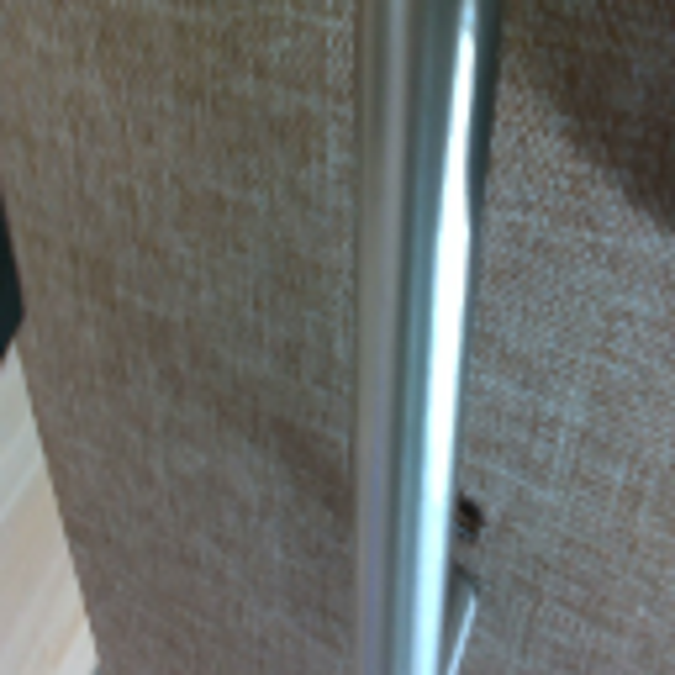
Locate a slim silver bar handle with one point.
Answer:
(419, 345)

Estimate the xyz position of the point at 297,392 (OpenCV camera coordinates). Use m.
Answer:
(-0.007, 0.008, 0.118)

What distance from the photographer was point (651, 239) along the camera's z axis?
0.269ft

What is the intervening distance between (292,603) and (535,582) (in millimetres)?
55

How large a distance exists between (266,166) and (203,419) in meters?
0.047

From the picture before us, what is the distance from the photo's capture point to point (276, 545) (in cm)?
13.8

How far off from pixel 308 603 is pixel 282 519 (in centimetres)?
1.8

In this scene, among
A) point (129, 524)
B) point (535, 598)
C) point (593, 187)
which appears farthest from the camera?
point (129, 524)

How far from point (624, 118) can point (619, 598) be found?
6.0 cm

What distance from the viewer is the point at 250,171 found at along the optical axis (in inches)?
4.08

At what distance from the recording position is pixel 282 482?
13.0 centimetres

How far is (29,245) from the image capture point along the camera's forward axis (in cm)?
13.3

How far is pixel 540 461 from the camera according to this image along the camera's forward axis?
0.102 metres

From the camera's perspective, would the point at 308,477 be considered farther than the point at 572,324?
Yes

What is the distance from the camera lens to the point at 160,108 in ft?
0.348

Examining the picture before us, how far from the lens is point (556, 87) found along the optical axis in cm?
7.9

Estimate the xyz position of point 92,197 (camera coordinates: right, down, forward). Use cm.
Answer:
(-4.5, -1.9, 12.0)

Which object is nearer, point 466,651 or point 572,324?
point 572,324
